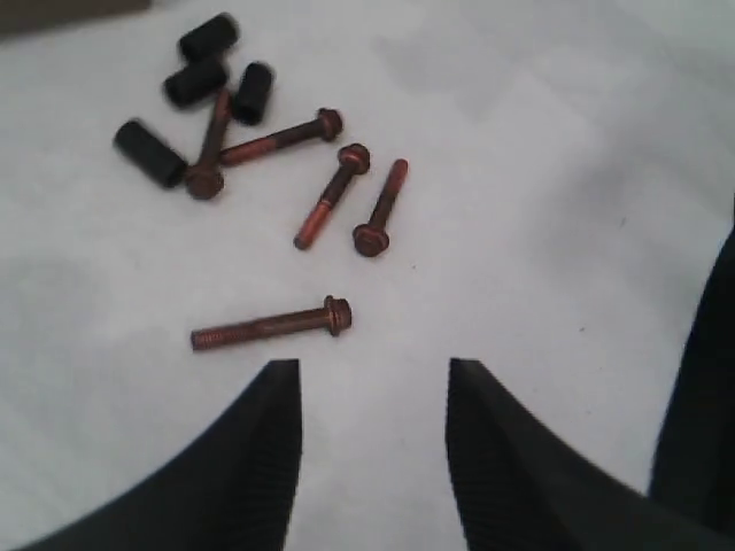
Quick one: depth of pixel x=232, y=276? 0.266 metres.
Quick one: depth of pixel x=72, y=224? 0.245 metres.
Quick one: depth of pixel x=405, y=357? 0.285 metres.
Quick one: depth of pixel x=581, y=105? 0.451 metres.
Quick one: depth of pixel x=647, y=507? 0.067 metres.
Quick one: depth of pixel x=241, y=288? 0.265 metres.
